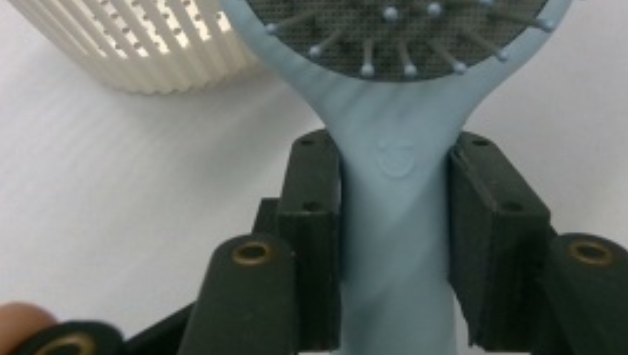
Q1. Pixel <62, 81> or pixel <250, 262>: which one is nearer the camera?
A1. Pixel <250, 262>.

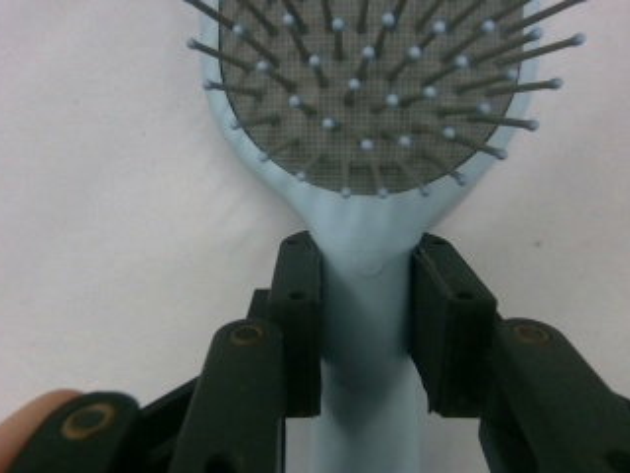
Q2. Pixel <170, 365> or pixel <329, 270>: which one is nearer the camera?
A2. Pixel <329, 270>.

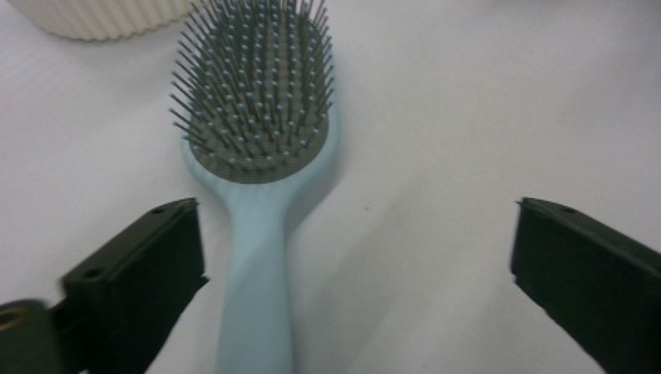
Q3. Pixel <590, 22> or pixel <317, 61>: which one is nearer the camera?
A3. Pixel <317, 61>.

